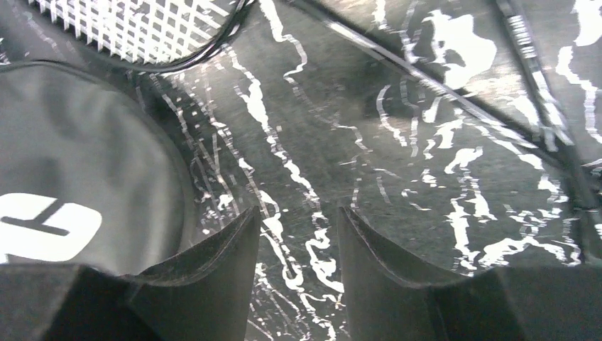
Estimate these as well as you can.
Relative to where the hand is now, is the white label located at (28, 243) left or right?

Left.

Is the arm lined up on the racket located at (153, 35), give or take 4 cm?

No.

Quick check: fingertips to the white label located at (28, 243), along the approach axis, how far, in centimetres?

1.9 cm.

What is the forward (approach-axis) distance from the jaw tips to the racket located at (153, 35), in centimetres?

11.9 cm.

